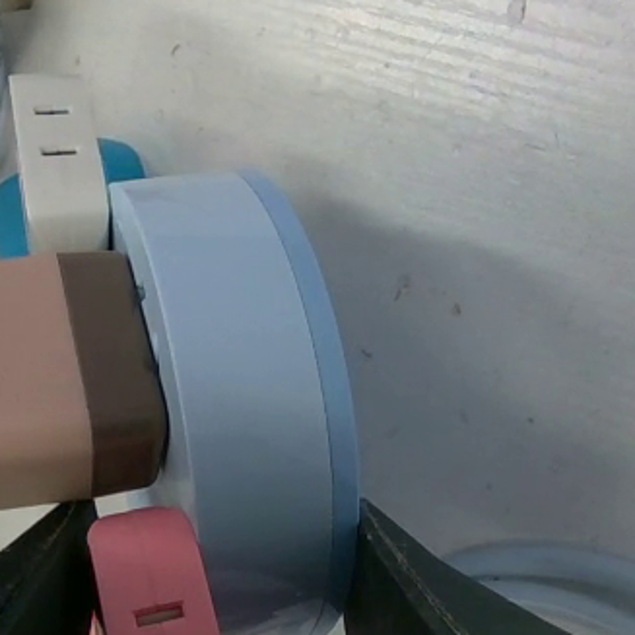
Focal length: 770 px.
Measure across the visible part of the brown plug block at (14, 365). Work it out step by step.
Physical size ≈ 4.3 cm
Edges: (2, 261), (32, 504)
Size in the image = √((32 - 2)² + (504 - 261)²) = 245 px
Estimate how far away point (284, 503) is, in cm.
12.0
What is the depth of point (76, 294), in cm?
13.2
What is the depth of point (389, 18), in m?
0.18
